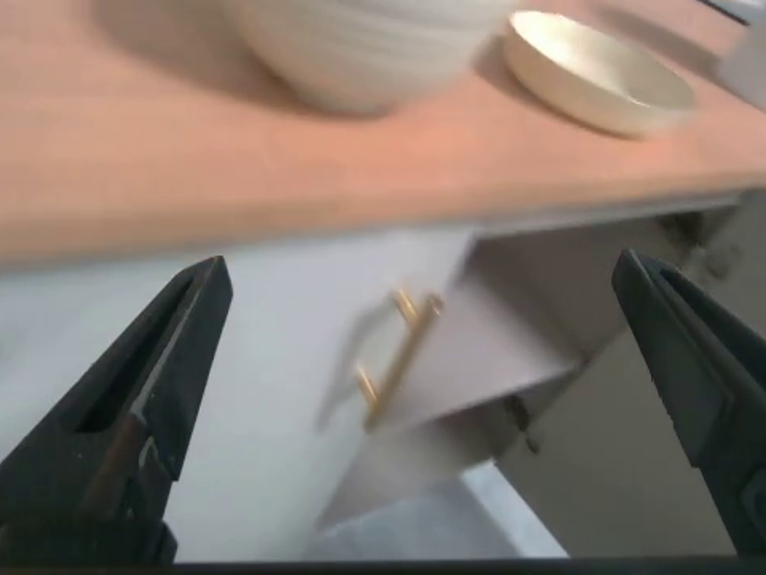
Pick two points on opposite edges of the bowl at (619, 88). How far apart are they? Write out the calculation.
True span ≈ 12.9 cm
Edge pixels: (504, 39), (685, 117)
Span in pixels = √((685 - 504)² + (117 - 39)²) = 197 px
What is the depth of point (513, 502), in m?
1.017
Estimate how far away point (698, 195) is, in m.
0.388
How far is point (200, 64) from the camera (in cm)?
21.2
